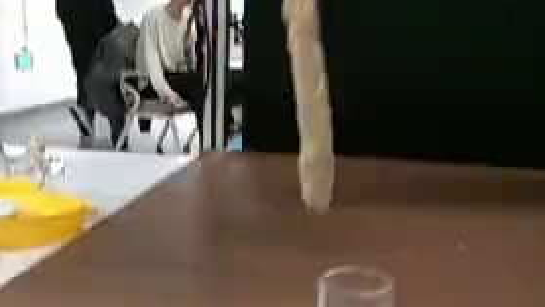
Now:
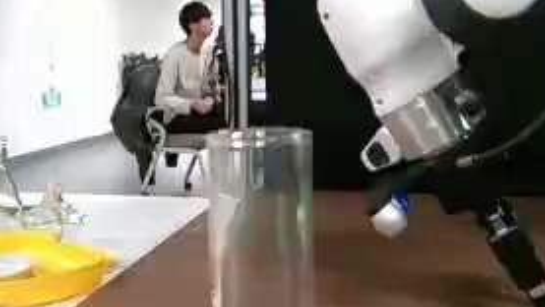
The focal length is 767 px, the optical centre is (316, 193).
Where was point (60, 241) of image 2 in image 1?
[42, 188]
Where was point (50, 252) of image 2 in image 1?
[33, 198]
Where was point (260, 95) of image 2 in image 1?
[237, 63]
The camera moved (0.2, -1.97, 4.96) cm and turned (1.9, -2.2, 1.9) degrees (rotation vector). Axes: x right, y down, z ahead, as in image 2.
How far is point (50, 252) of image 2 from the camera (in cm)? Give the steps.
Same point in image 1: (33, 198)
Lens distortion: small
Without the rotation = (33, 198) rotated by (-1.9, 2.2, -1.9) degrees = (66, 232)
Shift in y = 232 - 252 = -20 px
Pixels from centre = 232 - 193 = 39 px
Depth = (focal length × move down - pixels from centre × move ahead) / shift = (767 × (-1.97) - 39 × 4.96) / (-20) = (-1510.99 - 193.44) / (-20) = -1704.43 / (-20) = 85.2 cm
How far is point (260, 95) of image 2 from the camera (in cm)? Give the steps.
Same point in image 1: (237, 63)
Lens distortion: small
Without the rotation = (237, 63) rotated by (-1.9, 2.2, -1.9) degrees = (263, 92)
Shift in x = 263 - 260 = 3 px, too small to triangulate
Depth ≈ 137.0 cm
